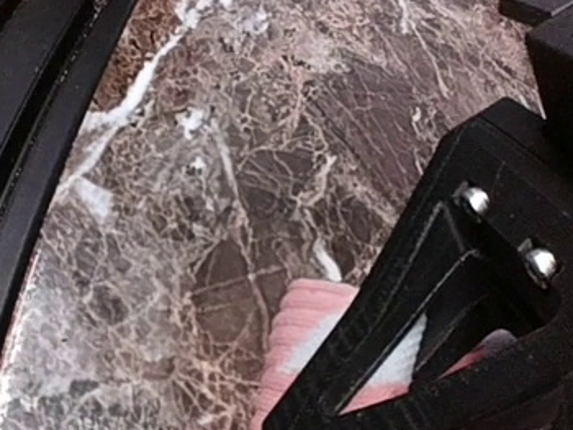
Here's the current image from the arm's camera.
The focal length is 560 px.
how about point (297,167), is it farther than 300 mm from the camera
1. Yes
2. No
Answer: 2. No
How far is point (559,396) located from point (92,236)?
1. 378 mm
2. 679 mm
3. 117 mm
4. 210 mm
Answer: 3. 117 mm
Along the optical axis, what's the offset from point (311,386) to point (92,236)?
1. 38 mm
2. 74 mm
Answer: 1. 38 mm
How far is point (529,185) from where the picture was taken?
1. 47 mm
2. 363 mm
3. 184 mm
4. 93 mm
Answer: 4. 93 mm
